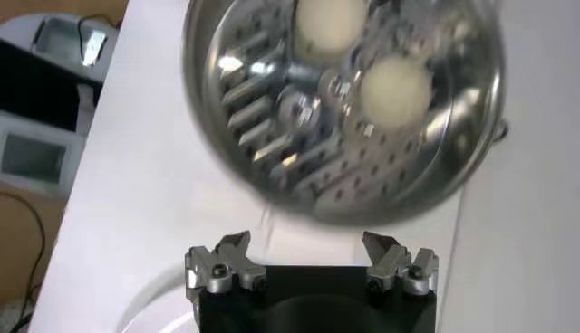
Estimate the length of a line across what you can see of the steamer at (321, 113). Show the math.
Physical size ≈ 27.6 cm
Endpoints: (195, 113), (500, 113)
Size in pixels = 500 - 195 = 305 px
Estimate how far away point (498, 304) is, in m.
0.493
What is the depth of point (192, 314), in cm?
43.0
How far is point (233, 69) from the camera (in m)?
0.321
